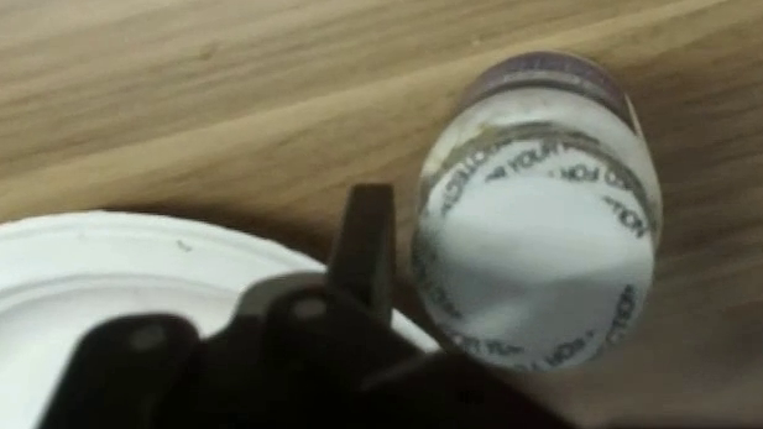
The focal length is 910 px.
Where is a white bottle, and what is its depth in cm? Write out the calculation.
Position in the image: (539, 214)
Opposite edges: (419, 199), (661, 223)
Apparent size = √((661 - 419)² + (223 - 199)²) = 243 px
Physical size ≈ 4.0 cm
Depth = focal length × physical size / apparent size = 910 × 4.0 / 243 = 15.0 cm
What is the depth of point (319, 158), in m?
0.236
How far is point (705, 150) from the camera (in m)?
0.224
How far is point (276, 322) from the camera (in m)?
0.112
